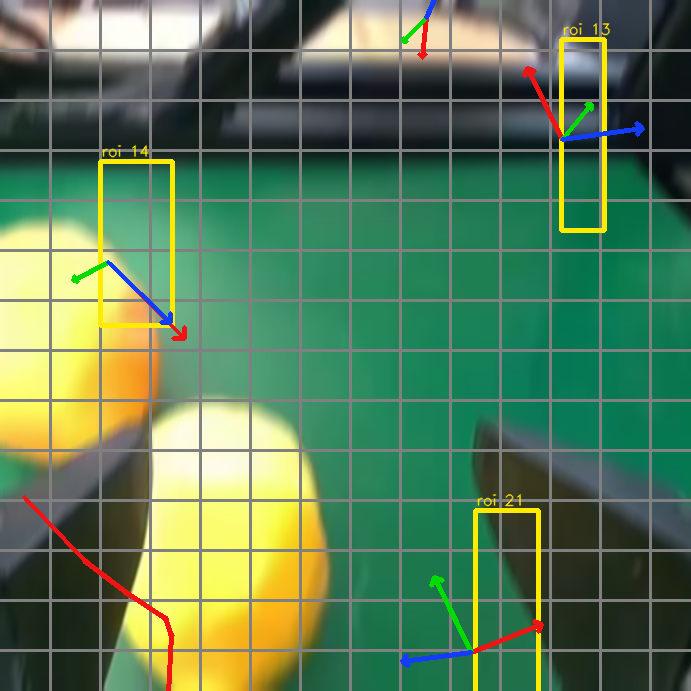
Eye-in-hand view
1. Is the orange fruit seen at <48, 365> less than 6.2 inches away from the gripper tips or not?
Yes
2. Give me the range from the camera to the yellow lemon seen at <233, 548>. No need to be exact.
~5 inches
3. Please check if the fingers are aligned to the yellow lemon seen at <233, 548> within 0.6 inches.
No
